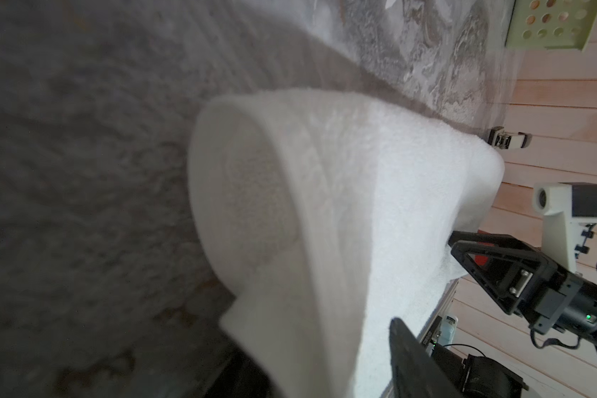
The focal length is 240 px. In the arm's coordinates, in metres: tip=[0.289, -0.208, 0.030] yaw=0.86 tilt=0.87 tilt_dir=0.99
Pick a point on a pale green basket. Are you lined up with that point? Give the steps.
Pale green basket: at (552, 26)
Going straight down, the gripper lands at: (326, 334)
Offset right in the picture ≈ 0.384 m
Offset up in the picture ≈ 0.158 m
Picture right, in the arm's axes = (cos(yaw), sin(yaw)) = (cos(0.86), sin(0.86)) = (0.652, 0.758)
Picture up, in the arm's axes = (-sin(yaw), cos(yaw)) = (-0.758, 0.652)
Move = offset right · picture right + offset up · picture up = 0.384 · (0.652, 0.758) + 0.158 · (-0.758, 0.652) = (0.131, 0.394) m
Target = tip + move = (0.289, -0.208) + (0.131, 0.394) = (0.420, 0.186) m
Length of the move = √(0.131² + 0.394²) = 0.415 m
Lined up (within 0.02 m)? 0.415 ≥ 0.02, so no
